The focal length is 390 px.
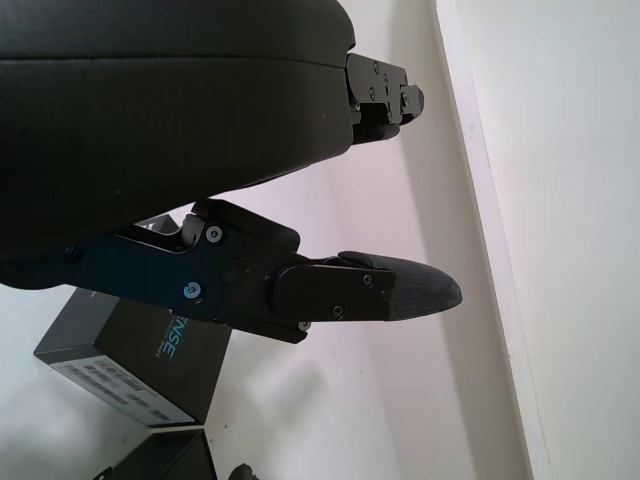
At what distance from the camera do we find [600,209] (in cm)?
46.8

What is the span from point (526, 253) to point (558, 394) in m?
0.20

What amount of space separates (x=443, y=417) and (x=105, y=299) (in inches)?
21.48

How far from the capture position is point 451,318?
0.53 m

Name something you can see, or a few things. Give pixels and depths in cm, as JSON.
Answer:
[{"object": "lid", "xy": [135, 355], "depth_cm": 17.1}]

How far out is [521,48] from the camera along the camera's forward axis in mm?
444

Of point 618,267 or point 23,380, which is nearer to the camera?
point 23,380

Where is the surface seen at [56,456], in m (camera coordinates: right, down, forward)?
(-0.115, 0.096, 0.170)

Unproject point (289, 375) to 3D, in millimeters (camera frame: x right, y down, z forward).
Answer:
(-29, 133, 378)

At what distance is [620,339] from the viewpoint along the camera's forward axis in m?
0.49

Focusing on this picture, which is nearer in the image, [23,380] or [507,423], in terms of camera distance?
[23,380]

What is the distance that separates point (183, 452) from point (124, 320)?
7.5 cm

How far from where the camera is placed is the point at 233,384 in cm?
29.9

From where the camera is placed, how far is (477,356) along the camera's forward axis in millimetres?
535

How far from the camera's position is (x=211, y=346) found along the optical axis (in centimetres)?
21.9

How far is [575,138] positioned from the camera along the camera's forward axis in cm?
45.7

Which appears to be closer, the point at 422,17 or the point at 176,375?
the point at 176,375

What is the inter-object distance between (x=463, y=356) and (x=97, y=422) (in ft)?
1.55
